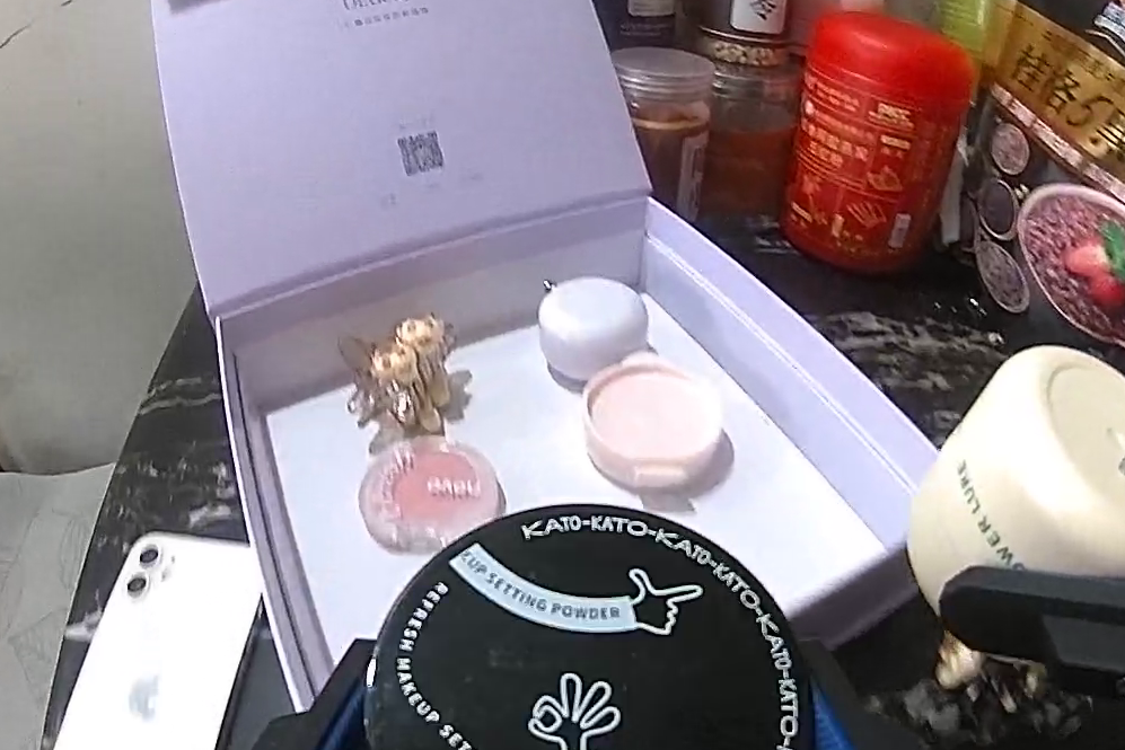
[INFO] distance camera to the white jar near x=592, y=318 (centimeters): 29.8
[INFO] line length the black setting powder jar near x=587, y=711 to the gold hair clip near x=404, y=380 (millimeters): 205
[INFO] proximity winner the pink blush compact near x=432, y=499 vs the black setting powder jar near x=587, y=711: black setting powder jar
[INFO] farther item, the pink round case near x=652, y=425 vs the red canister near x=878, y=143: red canister
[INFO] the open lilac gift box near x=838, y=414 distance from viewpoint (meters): 0.267
